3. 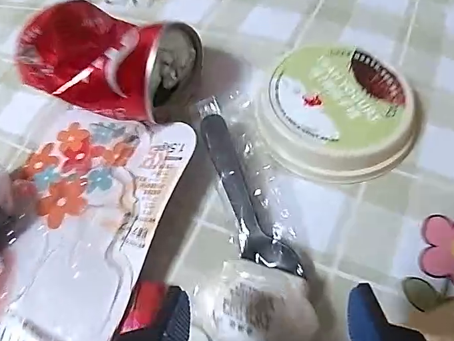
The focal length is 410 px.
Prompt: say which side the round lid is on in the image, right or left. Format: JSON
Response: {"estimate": "right"}

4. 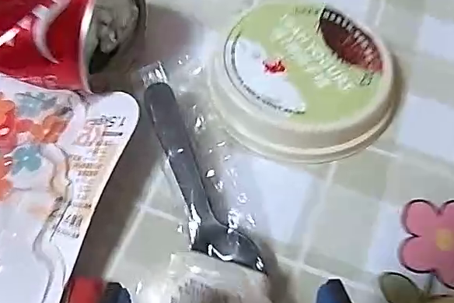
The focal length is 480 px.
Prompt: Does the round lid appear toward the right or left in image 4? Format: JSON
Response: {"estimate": "right"}

